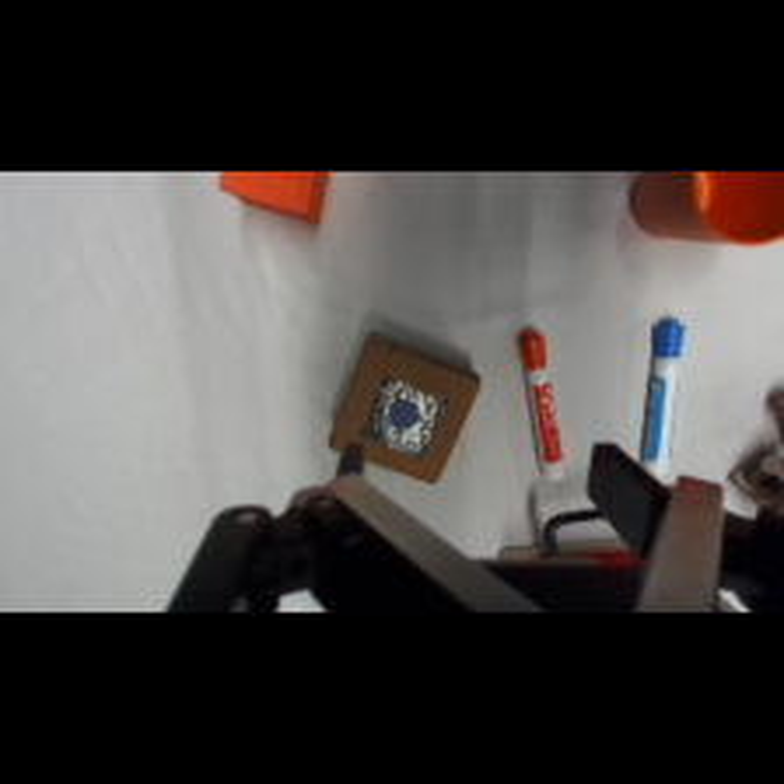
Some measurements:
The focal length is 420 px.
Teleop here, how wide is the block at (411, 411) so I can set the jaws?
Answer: 8.7 cm
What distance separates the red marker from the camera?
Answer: 32.2 cm
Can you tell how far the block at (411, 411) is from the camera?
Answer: 30.7 cm
